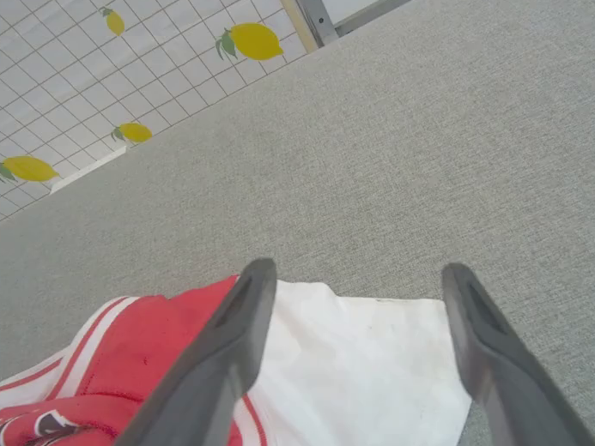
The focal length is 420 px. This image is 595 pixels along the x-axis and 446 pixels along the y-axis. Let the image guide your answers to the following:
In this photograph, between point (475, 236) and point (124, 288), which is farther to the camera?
point (124, 288)

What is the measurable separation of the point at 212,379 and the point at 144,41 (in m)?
0.900

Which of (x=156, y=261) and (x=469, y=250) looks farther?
(x=156, y=261)

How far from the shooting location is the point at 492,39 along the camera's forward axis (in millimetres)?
290

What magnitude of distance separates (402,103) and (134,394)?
0.236 meters

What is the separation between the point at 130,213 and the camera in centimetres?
35.9

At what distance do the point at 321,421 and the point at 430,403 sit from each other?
0.047 m

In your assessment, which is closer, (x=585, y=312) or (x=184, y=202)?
(x=585, y=312)

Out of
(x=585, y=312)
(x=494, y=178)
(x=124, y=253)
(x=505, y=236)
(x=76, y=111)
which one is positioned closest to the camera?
(x=585, y=312)

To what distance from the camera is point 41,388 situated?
0.251m

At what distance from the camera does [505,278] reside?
0.610 feet

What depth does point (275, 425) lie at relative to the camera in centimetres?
18.7

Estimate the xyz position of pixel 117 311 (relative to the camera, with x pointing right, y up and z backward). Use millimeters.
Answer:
(-98, -49, -243)

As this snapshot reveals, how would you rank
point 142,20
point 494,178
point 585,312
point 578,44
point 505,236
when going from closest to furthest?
point 585,312, point 505,236, point 494,178, point 578,44, point 142,20

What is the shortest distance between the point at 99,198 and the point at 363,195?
0.270 metres

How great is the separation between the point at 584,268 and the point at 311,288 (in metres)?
0.128

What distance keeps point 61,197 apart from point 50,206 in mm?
14

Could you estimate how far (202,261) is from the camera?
0.923 feet

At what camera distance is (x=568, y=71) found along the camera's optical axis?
0.793 ft

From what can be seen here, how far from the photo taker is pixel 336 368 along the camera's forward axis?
19.0 cm

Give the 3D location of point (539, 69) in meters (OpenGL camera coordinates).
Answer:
(0.152, 0.097, -0.252)

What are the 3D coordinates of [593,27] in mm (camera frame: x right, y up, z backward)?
(193, 128, -256)

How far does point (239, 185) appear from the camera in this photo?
31.3 centimetres
